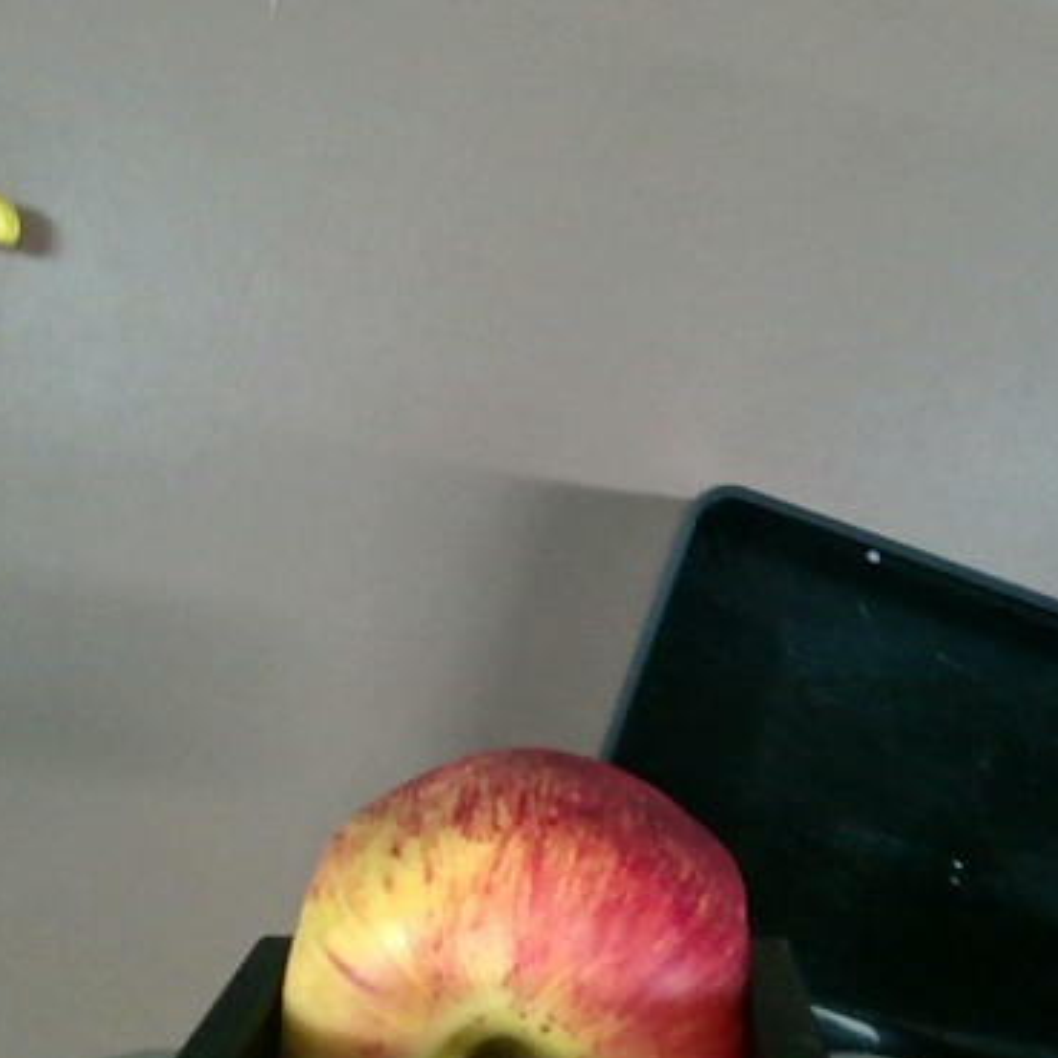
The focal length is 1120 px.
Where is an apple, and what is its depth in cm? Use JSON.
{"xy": [513, 1024], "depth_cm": 13.5}
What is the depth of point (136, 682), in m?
0.454
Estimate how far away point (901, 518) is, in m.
0.458
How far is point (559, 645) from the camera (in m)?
0.458
